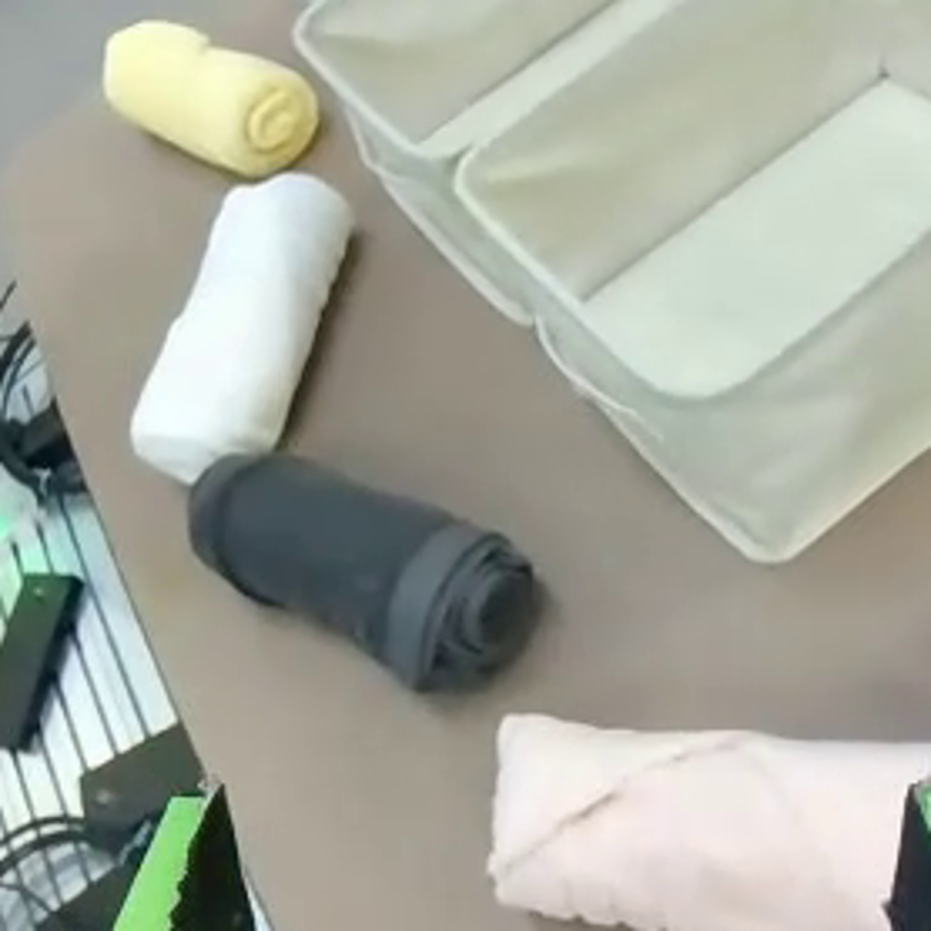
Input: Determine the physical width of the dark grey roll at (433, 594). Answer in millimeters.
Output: About 73 millimeters
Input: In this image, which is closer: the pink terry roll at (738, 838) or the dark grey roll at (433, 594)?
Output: The pink terry roll
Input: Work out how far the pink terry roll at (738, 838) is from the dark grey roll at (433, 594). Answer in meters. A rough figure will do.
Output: About 0.19 meters
